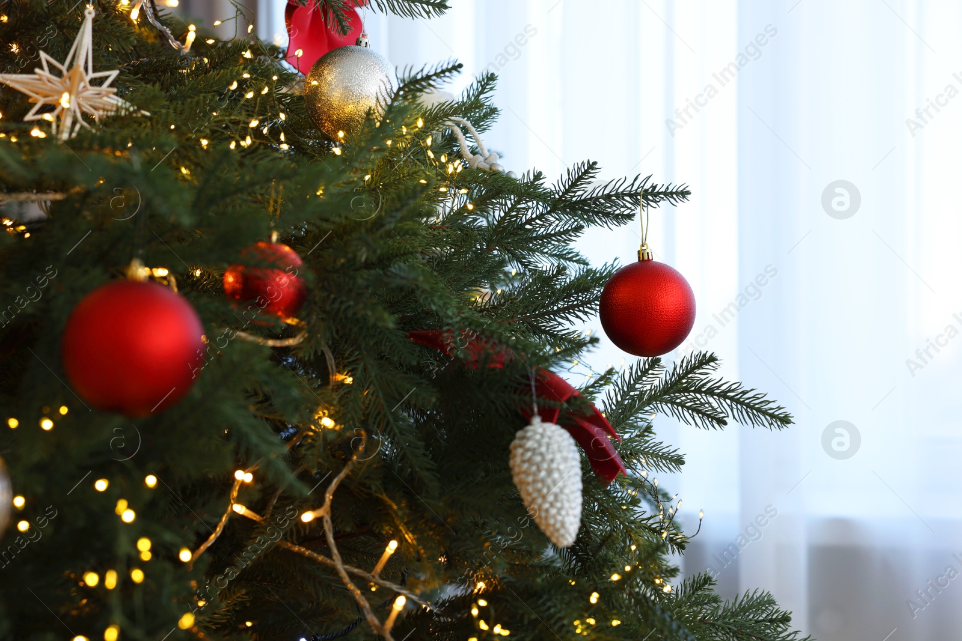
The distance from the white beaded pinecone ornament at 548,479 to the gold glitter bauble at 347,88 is 0.403 m.
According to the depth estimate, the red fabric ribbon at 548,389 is 0.555 m from the camera.
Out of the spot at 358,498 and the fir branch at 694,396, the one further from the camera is the fir branch at 694,396.
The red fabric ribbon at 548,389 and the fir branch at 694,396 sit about 0.203 m from each other.
